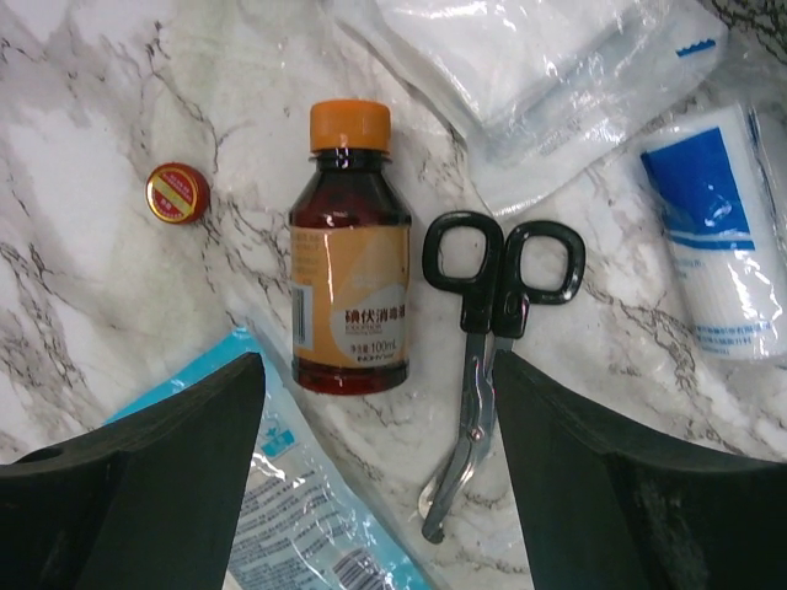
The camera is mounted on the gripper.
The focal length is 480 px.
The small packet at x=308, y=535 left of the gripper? Yes.
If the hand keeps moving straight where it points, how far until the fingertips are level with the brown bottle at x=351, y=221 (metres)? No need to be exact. 0.04
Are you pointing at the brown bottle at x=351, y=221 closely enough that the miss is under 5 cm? Yes.
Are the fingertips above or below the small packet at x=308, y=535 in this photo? Above.
